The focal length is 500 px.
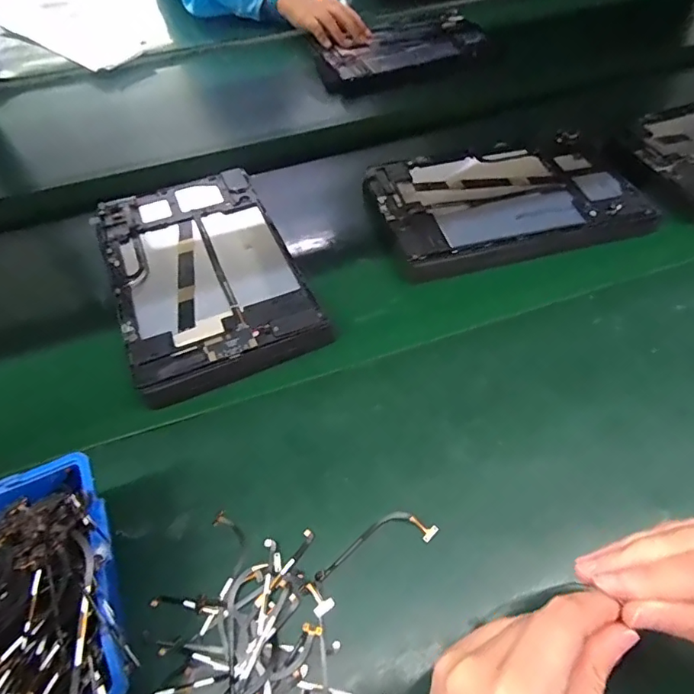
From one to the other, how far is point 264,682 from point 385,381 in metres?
0.20

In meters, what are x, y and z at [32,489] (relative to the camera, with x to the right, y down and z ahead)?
(-0.182, 0.082, 0.288)

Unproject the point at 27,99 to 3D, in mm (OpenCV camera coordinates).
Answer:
(-479, -371, 747)

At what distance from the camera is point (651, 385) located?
0.38 metres

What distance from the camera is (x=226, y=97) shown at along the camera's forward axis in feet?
2.42

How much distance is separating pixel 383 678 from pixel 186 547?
5.51 inches

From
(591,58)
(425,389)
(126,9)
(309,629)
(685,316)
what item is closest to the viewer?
(309,629)

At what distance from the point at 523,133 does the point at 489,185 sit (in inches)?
5.08

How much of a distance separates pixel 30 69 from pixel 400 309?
2.335ft

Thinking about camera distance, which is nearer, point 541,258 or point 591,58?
point 541,258

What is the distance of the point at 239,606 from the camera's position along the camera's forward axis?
29.1 centimetres

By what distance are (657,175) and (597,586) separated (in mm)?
448

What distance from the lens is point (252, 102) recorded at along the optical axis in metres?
0.72

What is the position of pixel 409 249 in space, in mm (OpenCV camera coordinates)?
(57, -88, 448)

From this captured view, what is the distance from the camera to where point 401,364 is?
38.3 cm

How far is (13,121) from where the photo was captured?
75.1 centimetres

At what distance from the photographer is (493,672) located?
18.4cm

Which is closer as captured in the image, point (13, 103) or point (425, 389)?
point (425, 389)

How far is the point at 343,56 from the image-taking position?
2.353 feet

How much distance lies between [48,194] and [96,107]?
0.28 meters

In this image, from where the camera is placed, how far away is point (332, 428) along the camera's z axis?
14.25 inches

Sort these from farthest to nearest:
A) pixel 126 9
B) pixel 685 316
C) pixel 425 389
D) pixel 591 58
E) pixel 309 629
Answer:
pixel 126 9
pixel 591 58
pixel 685 316
pixel 425 389
pixel 309 629

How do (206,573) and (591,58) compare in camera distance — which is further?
(591,58)
